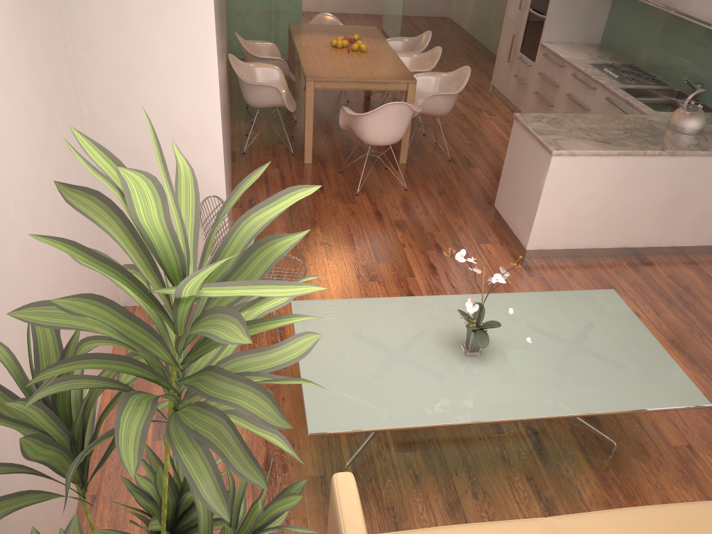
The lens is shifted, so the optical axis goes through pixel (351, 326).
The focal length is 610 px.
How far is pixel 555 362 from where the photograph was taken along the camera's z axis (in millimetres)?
2983

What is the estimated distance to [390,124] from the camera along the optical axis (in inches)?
204

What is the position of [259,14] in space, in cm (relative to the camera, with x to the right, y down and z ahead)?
(-123, -421, 827)

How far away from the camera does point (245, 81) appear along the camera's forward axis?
560cm

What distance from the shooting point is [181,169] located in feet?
4.09

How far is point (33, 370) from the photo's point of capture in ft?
4.95

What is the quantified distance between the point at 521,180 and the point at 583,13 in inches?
126

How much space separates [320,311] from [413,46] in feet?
17.4

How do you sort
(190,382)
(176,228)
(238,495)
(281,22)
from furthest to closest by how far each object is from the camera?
(281,22)
(238,495)
(190,382)
(176,228)

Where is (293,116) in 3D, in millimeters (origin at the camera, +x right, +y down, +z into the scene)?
(-657, -2395, 6994)

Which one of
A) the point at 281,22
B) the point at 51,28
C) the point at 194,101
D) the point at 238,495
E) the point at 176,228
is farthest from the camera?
the point at 281,22

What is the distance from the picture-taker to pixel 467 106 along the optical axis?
7.71m

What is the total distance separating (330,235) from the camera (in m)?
4.93

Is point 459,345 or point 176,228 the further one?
point 459,345

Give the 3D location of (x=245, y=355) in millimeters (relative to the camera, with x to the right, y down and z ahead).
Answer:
(-237, 65, 1364)

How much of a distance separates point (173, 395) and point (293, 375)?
2.33 metres

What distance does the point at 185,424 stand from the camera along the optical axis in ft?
4.03

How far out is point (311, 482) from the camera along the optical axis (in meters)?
3.01

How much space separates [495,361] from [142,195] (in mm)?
2264

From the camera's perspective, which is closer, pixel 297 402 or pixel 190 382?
pixel 190 382

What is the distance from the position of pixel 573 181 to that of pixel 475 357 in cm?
216

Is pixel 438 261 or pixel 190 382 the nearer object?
pixel 190 382

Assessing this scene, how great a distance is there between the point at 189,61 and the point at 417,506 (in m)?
2.52
